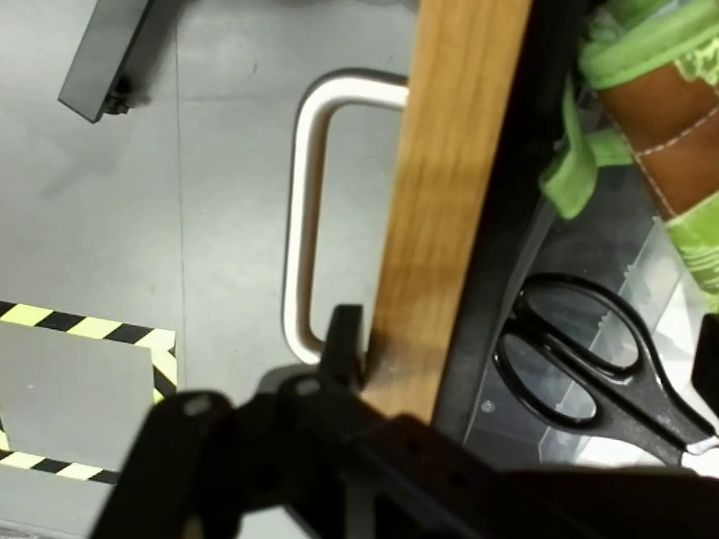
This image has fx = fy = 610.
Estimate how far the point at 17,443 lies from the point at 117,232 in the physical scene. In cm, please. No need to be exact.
The distance of the point at 117,232 from the point at 17,443 is about 69 centimeters.

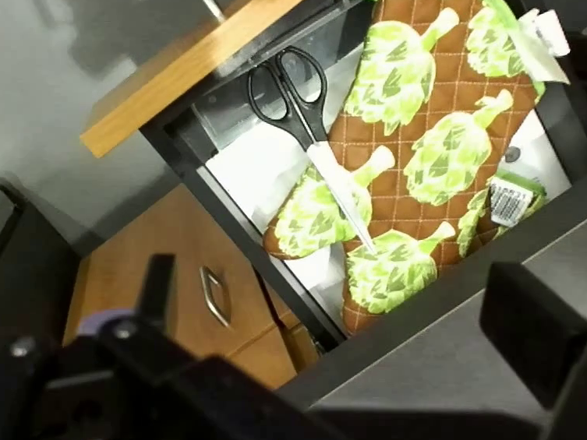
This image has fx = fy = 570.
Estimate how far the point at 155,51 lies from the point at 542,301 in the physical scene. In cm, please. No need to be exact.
The distance of the point at 542,301 from the point at 155,51 is about 114 centimeters.

